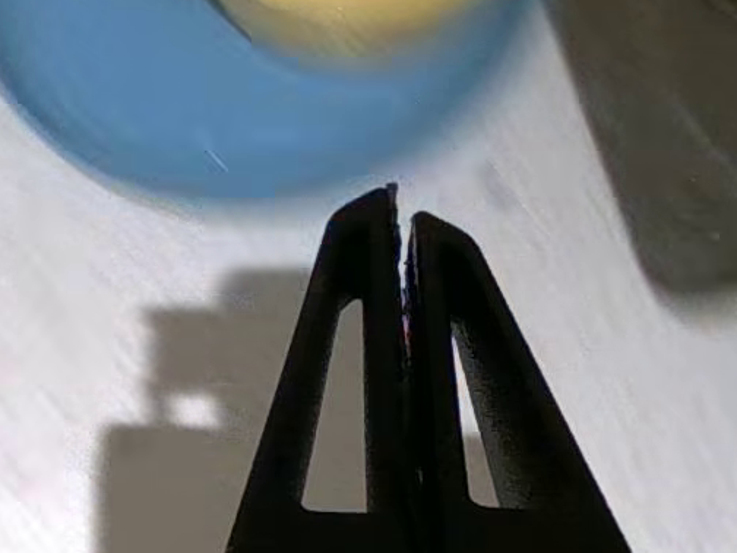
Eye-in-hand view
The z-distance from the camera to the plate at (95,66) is 12.7 inches.
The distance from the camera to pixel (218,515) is 10.9 inches.
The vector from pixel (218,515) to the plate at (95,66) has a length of 6.2 inches.
